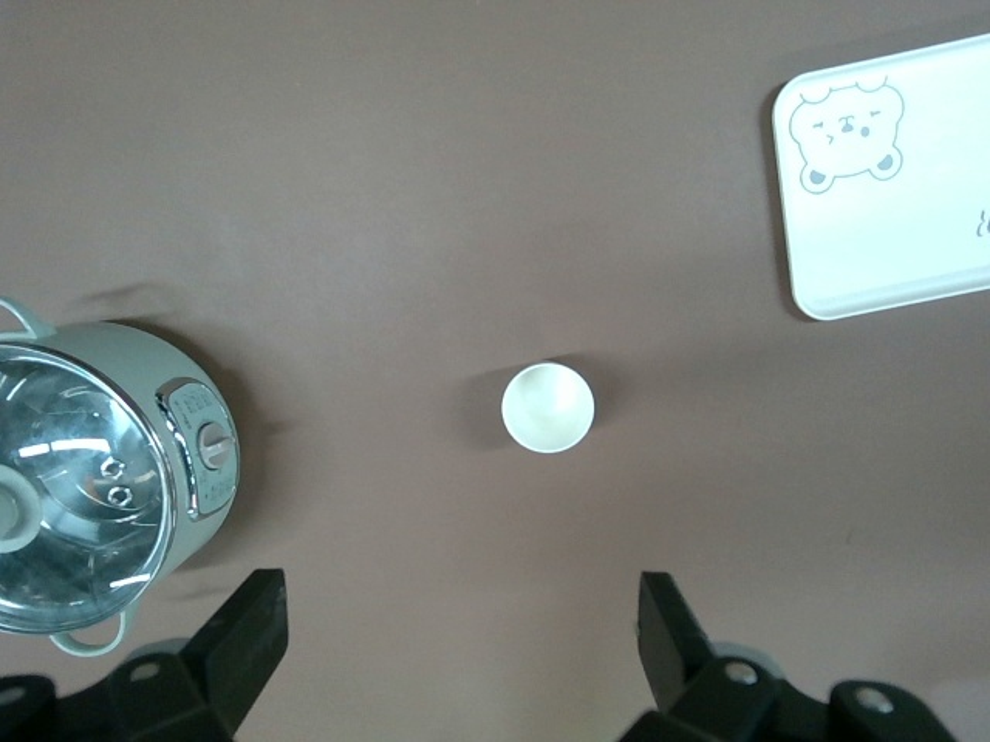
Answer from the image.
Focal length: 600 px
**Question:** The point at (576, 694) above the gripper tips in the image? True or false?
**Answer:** False

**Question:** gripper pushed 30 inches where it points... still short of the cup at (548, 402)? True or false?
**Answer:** False

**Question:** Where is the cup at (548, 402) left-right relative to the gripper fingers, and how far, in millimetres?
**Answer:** Right: 54 millimetres

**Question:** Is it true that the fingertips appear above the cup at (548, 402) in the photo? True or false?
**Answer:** False

